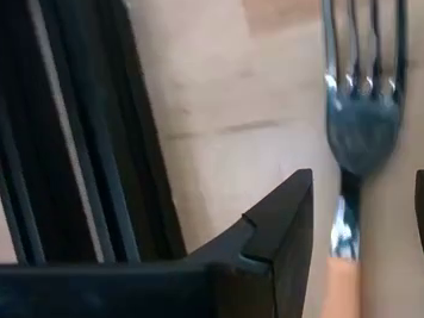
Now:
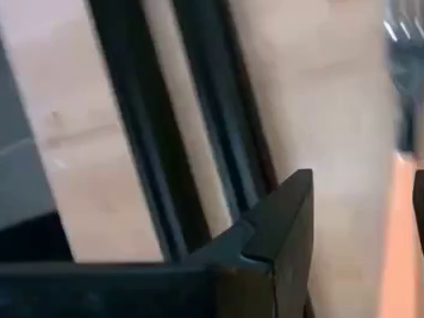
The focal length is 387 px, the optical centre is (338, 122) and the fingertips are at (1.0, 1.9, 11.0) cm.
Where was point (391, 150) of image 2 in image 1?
[326, 251]
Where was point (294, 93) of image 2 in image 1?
[208, 151]
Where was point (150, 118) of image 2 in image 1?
[20, 159]
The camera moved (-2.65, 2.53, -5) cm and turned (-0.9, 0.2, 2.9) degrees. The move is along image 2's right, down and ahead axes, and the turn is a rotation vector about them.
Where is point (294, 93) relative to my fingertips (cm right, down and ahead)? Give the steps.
Match in image 1: (208, 151)
Lens distortion: small
Corrected for the turn = (208, 151) rotated by (0.9, -0.2, -2.9) degrees = (208, 151)
Disparity in x = 208 − 294 = -86 px
Pixels from centre = 208 − 338 = -130 px
Depth = (focal length × move right − pixels from centre × move ahead) ÷ disparity = (387 × (-2.65) − (-130) × (-5)) ÷ (-86) = (-1025.55 − 650) ÷ (-86) = -1675.55 ÷ (-86) = 19.5 cm
Right of the camera = (x − centre x) × depth ÷ focal length = (294 − 338) × 19.5 ÷ 387 = -2.2 cm
Down from the camera = (y − centre y) × depth ÷ focal length = (93 − 122) × 19.5 ÷ 387 = -1.5 cm
Offset = (right, down, depth) − fingertips = (-2.2, -1.5, 19.5) − (1.0, 1.9, 11.0) = (-3.2, -3.4, 8.5) cm
Between the fingers? no
